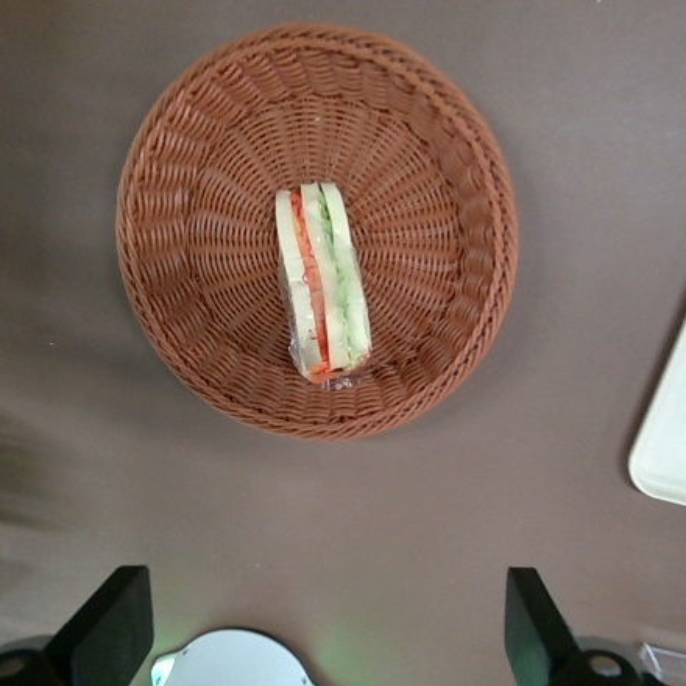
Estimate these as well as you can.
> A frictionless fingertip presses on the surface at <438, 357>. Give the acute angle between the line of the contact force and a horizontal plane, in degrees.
28
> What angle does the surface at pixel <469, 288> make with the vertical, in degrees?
27
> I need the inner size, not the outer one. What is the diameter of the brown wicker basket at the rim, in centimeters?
27.5
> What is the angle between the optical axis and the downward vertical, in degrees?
17
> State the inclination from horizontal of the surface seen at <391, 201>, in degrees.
4
